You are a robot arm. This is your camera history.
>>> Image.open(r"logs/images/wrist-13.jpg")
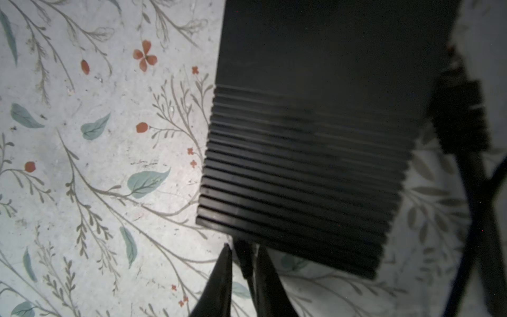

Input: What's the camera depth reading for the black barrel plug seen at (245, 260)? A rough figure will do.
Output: roughly 4 in
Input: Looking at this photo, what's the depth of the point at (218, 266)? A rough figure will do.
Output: roughly 3 in
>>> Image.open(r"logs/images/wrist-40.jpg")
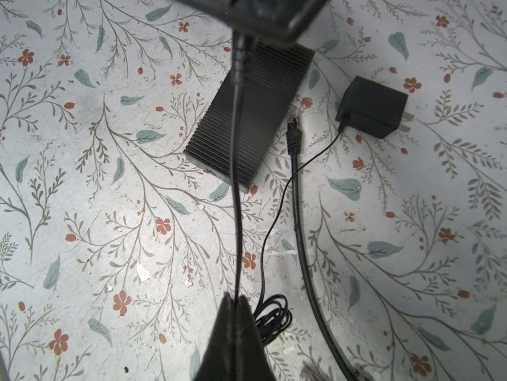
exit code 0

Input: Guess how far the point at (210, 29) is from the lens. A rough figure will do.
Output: roughly 9 in
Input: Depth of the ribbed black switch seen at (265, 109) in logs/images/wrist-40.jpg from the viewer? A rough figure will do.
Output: roughly 8 in
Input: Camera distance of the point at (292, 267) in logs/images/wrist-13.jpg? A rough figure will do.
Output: roughly 4 in
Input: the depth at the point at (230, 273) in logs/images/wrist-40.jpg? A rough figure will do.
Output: roughly 8 in
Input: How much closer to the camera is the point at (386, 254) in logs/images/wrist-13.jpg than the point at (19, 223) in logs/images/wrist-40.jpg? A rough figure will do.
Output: 4 in
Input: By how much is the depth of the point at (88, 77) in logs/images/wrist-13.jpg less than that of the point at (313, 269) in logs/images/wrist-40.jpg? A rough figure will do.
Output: 4 in
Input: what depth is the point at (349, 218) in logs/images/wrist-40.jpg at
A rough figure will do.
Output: roughly 8 in
